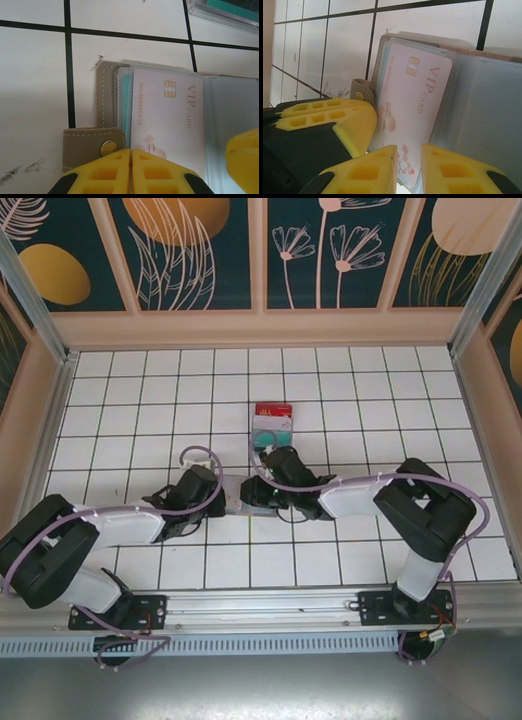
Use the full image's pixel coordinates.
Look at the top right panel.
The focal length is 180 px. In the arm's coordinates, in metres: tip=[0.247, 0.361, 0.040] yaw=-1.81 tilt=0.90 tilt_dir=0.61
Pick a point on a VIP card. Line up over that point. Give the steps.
VIP card: at (412, 91)
Going straight down, the gripper lands at: (439, 143)
Gap right in the picture ≈ -0.010 m
Gap up in the picture ≈ 0.034 m
Picture right, in the arm's axes = (cos(yaw), sin(yaw)) = (cos(-1.81), sin(-1.81)) = (-0.237, -0.972)
Picture up, in the arm's axes = (-sin(yaw), cos(yaw)) = (0.972, -0.237)
Move = gap right × picture right + gap up × picture up = -0.010 × (-0.237, -0.972) + 0.034 × (0.972, -0.237) = (0.035, 0.002) m
Target = tip + move = (0.247, 0.361) + (0.035, 0.002) = (0.282, 0.363) m
Length of the move = √(0.035² + 0.002²) = 0.035 m
Lined up before moving (within 0.02 m)? 0.035 ≥ 0.02, so no
